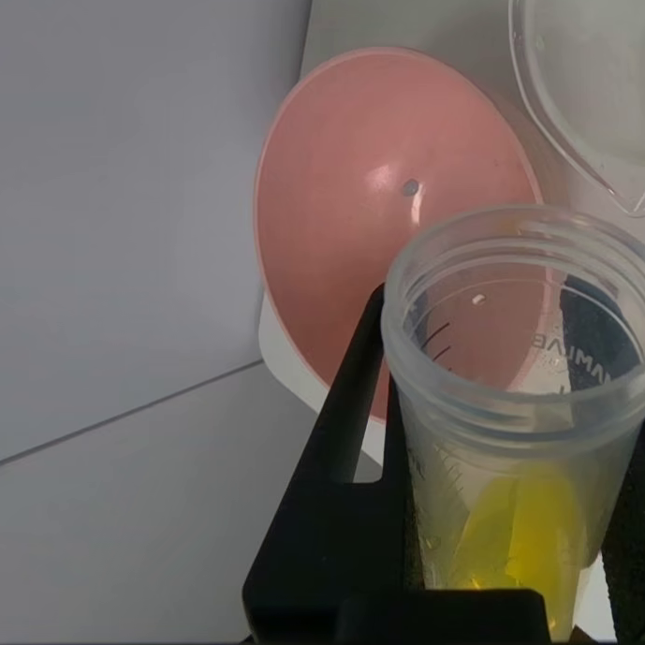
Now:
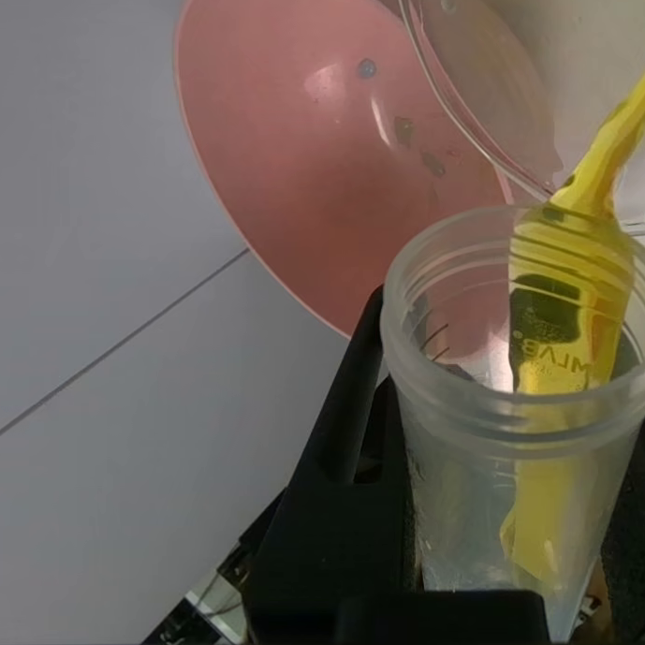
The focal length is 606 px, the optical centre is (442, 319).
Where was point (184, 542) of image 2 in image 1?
out of view
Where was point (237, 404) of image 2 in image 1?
[179, 545]
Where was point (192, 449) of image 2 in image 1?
[117, 587]
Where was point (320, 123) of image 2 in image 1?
[363, 225]
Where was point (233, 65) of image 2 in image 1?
[309, 157]
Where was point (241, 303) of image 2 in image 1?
[220, 424]
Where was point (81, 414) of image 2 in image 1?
[30, 495]
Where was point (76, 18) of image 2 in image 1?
[182, 113]
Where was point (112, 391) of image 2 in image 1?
[70, 479]
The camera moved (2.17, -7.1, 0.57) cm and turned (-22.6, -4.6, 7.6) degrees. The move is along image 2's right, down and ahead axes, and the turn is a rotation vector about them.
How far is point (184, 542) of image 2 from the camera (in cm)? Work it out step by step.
In image 1: out of view, so can't triangulate
Depth ≈ 57.2 cm
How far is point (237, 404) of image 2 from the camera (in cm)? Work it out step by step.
In image 1: (179, 545)
Lens distortion: small
Corrected for the turn = (179, 545) rotated by (22.6, 4.6, -7.6) degrees = (265, 320)
Parallax in y = 320 − 404 = -84 px
Pixels from centre = 320 − 319 = 1 px
Depth = (focal length × move down − pixels from centre × move ahead) / parallax = (606 × (-7.1) − 1 × 0.57) / (-84) = (-4302.6 − 0.57) / (-84) = -4303.17 / (-84) = 51.2 cm
